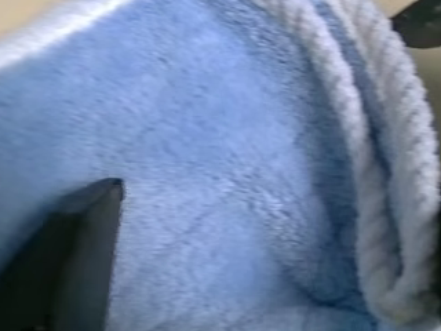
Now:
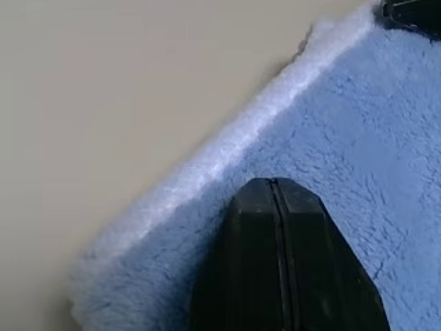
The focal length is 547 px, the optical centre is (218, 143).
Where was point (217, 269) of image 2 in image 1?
on the gripper
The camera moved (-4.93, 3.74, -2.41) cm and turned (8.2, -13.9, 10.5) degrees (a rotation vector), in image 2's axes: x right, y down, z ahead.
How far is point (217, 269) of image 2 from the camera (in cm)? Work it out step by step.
Match in image 1: it moves with the camera, so can't triangulate
Depth ≈ 9.4 cm
